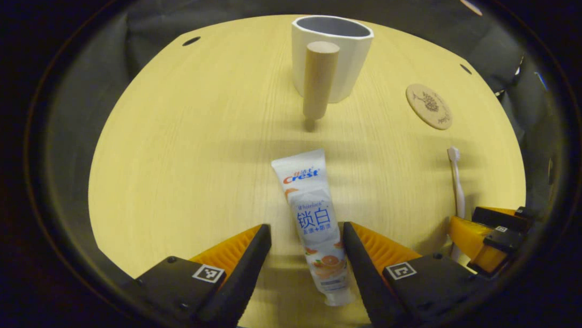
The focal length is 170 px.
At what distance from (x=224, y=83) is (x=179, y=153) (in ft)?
0.451

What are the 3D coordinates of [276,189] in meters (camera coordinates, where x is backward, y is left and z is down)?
(-0.169, 0.015, 0.029)

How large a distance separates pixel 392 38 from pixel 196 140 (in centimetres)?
53.8

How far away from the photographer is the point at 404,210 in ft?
0.500

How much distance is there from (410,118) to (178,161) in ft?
1.041

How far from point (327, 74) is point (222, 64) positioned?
245mm

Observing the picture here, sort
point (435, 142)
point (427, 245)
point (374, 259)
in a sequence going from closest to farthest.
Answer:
1. point (374, 259)
2. point (427, 245)
3. point (435, 142)

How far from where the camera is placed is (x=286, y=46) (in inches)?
10.06

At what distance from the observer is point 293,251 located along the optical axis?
0.146 metres

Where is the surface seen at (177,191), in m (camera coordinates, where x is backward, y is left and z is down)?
(-0.171, 0.137, 0.038)

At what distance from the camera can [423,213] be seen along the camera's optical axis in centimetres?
14.8

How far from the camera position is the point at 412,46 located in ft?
0.898

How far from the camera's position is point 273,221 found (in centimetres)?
15.8

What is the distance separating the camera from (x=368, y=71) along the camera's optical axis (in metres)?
0.224

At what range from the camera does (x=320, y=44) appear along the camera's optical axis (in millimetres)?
91

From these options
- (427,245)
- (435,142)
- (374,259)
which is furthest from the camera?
(435,142)

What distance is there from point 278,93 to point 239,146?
0.321 feet

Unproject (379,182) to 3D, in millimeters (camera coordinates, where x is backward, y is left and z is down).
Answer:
(-165, -94, 24)

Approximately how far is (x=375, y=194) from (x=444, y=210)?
111mm

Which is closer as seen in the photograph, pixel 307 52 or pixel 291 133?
pixel 307 52

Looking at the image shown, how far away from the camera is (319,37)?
11.1 cm

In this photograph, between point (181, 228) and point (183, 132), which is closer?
point (181, 228)

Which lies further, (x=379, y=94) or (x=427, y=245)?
(x=379, y=94)
